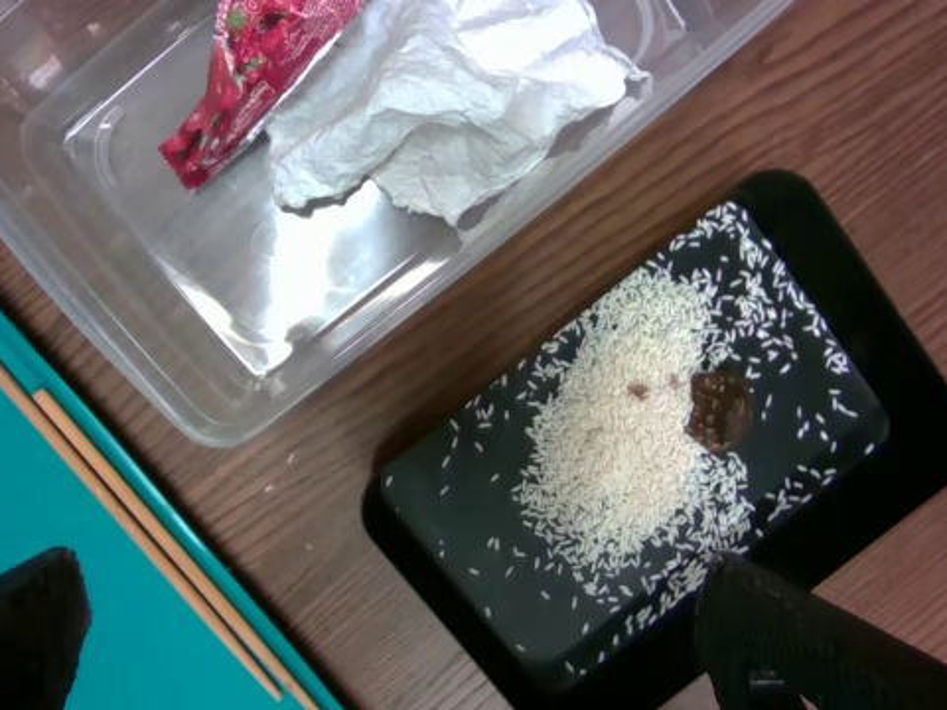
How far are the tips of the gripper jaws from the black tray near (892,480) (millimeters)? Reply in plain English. Approximately 372 millimeters.
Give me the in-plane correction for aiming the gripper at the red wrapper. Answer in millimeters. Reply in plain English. 53 millimeters to the left and 83 millimeters up to line up with the red wrapper.
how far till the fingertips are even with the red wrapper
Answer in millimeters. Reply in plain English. 246 millimeters from the fingertips.
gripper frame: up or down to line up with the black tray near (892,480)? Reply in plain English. To aim directly at the black tray near (892,480), the end effector must shift, in its own frame, down.
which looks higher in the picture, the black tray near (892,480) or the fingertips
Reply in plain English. The black tray near (892,480) is higher in the picture.
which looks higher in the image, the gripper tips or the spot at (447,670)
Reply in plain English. In the image, the gripper tips appear higher than the spot at (447,670).
